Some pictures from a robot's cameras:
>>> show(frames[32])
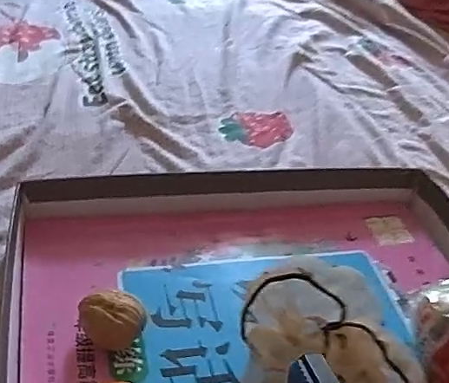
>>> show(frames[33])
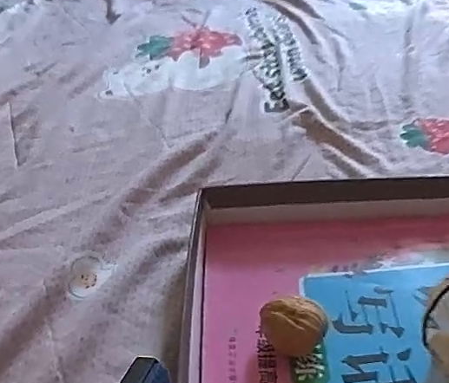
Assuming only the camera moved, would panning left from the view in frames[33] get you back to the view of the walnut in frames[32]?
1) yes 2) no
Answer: 2
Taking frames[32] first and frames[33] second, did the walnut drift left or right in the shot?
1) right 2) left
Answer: 1
